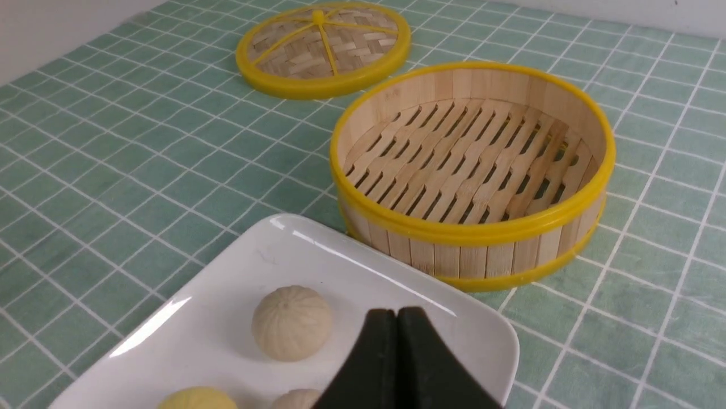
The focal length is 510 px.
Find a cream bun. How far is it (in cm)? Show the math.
Pixel: (291, 322)
Opposite edges: (263, 353), (318, 293)
Apparent size = sqrt((318 - 263)**2 + (353 - 293)**2) = 81 px
Physical size ~ 5.2 cm
Depth = focal length * physical size / apparent size = 510 * 5.2 / 81 = 32.7 cm
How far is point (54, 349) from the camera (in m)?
0.382
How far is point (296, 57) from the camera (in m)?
0.612
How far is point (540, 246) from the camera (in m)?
0.355
